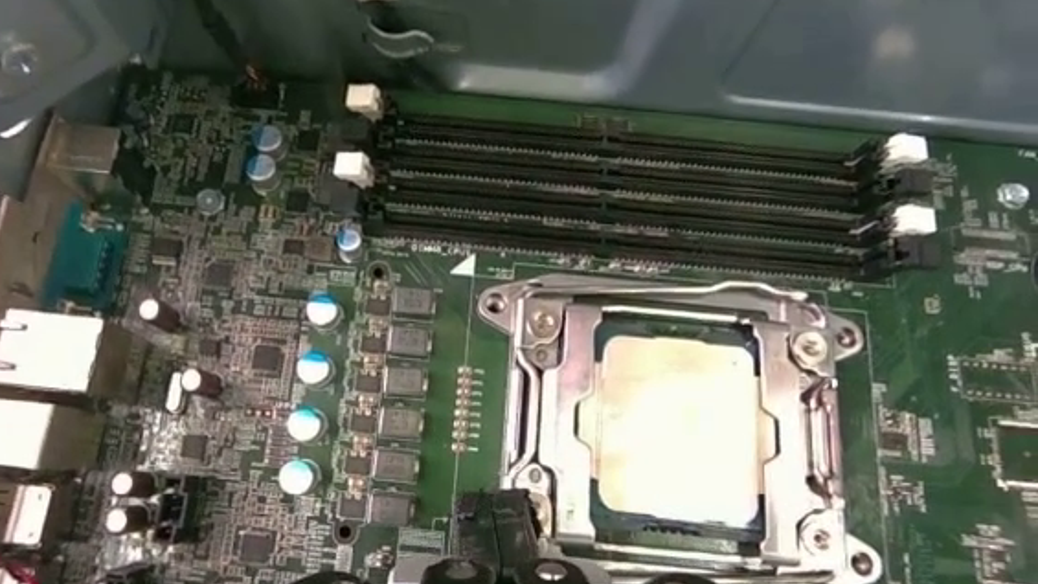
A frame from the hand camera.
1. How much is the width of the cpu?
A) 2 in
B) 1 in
A
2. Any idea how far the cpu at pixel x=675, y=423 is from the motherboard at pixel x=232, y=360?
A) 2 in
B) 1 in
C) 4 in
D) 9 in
C
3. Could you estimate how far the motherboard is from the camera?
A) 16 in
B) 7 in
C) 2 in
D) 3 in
B
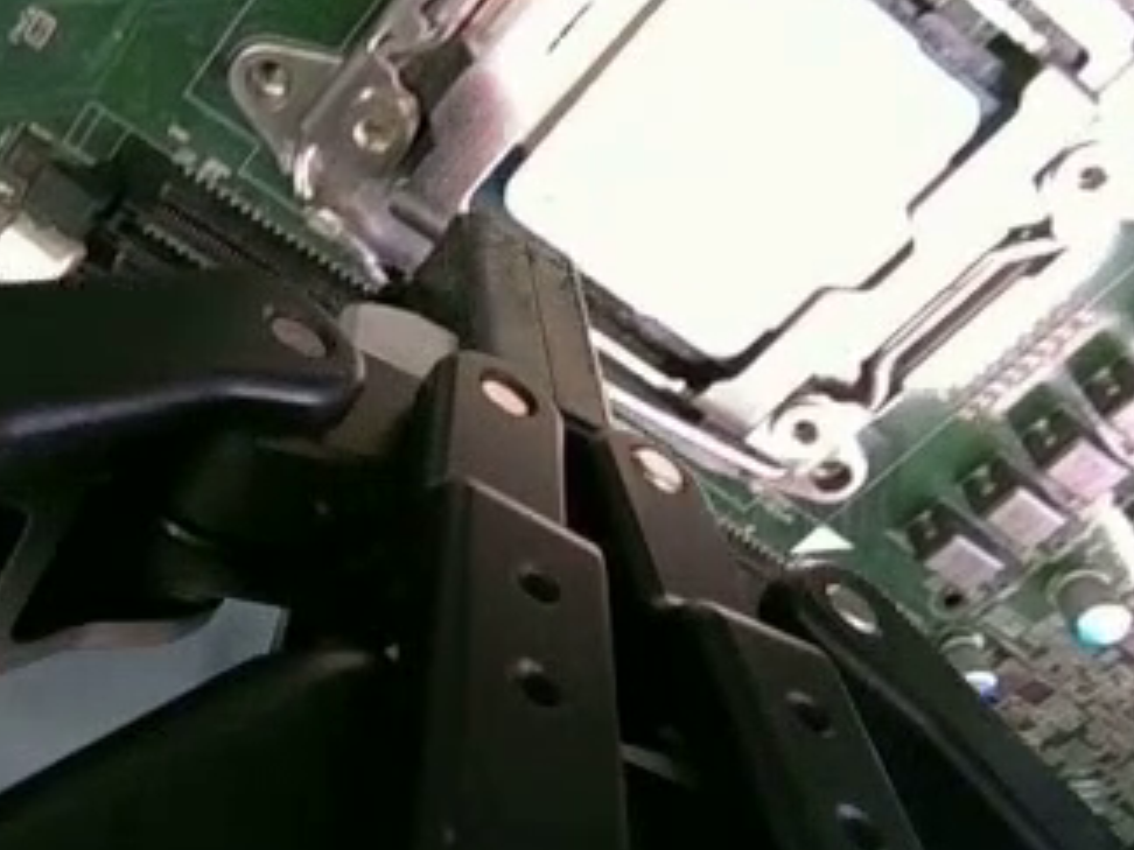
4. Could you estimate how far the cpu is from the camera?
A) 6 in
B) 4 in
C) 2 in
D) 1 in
A
